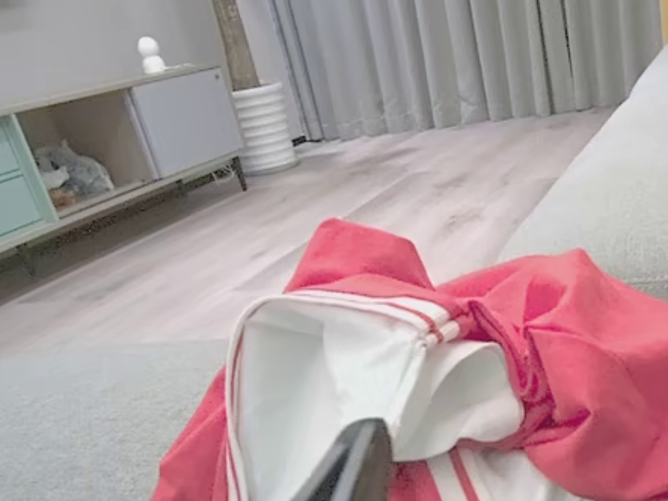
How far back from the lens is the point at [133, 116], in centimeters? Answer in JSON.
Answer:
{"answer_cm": 288.4}
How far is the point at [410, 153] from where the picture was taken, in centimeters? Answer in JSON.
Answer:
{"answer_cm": 340.5}
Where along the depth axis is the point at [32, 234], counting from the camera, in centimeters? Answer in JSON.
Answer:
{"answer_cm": 246.0}
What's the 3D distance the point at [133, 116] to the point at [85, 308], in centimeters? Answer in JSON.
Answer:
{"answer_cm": 91.1}
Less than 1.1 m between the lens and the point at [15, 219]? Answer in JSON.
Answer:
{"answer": false}
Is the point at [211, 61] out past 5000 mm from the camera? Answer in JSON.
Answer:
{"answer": false}
